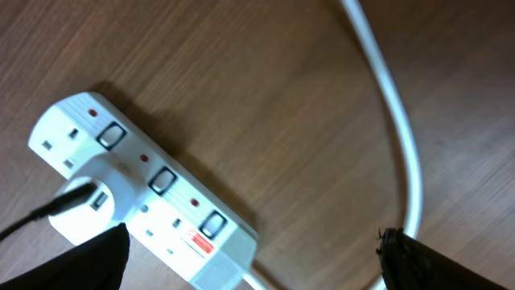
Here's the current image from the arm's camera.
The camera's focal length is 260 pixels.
(1) does the gripper need to shift left to line up with the strip near (165,211)
Solution: yes
(2) If we only count the gripper's forward direction, how far is the strip near (165,211) from the fingertips? Reply in plain English.
Solution: Measured along the approach axis, the fingertips are short of the strip near (165,211) by 9.6cm.
